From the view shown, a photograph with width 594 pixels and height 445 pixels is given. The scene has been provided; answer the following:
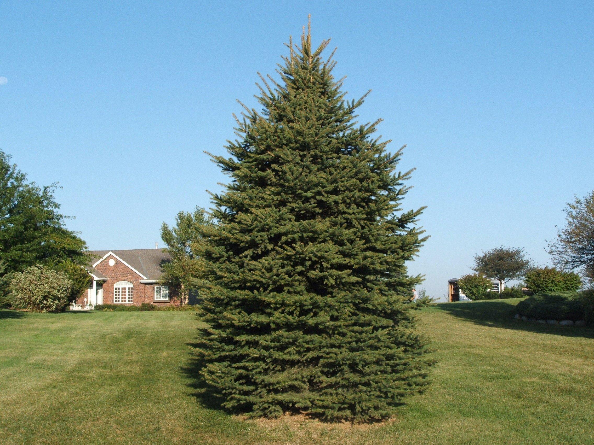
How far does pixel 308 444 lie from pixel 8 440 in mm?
4271

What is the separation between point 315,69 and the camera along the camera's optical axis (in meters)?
8.56

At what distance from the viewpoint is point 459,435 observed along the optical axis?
6.79 meters

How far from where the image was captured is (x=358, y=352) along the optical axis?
268 inches

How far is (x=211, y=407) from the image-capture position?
8.48 m

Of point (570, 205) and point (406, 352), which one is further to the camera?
point (570, 205)

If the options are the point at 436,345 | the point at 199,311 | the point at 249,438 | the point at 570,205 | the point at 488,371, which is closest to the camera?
the point at 249,438

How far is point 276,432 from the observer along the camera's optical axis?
22.8 feet

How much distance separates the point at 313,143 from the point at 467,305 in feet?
68.3

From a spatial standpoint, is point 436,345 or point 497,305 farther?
point 497,305

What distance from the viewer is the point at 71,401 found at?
906 cm

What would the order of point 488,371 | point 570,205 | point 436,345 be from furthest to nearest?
point 570,205 > point 436,345 > point 488,371

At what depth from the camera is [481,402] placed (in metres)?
8.26

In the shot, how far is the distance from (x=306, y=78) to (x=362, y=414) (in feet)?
17.8

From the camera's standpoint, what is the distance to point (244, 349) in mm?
7121

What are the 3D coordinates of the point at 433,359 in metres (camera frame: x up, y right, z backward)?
(-2.15, 2.15, -7.80)

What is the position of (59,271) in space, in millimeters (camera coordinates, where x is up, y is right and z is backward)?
(-2839, -13613, -28422)

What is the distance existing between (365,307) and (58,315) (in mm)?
21993

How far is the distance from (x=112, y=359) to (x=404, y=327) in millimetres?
8842

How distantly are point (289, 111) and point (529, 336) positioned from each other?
36.1 ft

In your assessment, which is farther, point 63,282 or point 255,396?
point 63,282

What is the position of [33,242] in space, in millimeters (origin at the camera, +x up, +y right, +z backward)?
(-1120, -14742, -27781)

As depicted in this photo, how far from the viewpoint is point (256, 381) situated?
708cm
